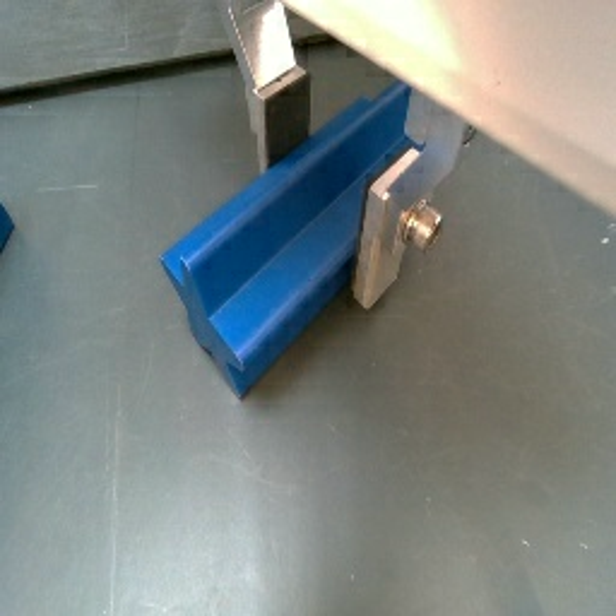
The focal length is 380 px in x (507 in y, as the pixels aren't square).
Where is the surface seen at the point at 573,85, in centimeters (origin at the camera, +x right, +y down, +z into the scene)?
(4.0, -2.5, 5.5)

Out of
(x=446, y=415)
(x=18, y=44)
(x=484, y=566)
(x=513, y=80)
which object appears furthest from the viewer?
(x=18, y=44)

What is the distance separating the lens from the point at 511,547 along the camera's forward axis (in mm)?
105

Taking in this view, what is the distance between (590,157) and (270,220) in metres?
0.09

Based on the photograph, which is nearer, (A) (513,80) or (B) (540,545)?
(A) (513,80)

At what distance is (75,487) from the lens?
0.380 ft

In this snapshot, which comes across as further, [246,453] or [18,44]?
[18,44]

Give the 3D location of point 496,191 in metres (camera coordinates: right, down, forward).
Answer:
(0.091, -0.042, 0.174)

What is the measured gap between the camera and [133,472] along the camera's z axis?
0.12 metres

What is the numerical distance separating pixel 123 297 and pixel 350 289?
90 millimetres

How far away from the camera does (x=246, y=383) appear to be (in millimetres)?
124

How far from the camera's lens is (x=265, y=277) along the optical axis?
12.4cm

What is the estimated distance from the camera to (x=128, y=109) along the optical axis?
21.2 cm

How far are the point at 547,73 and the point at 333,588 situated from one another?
9.9cm

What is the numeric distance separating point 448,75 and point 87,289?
144 millimetres

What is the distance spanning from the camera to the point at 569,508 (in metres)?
0.11

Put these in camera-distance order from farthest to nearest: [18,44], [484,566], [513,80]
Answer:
[18,44] → [484,566] → [513,80]

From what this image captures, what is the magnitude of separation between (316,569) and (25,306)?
135mm

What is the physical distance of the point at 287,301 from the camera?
0.12 m

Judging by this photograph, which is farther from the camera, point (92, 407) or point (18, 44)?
point (18, 44)

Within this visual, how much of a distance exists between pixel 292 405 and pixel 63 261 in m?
0.11

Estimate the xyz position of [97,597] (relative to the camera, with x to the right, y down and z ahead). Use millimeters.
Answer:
(-56, 59, 102)

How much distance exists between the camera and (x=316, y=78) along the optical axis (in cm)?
22.2
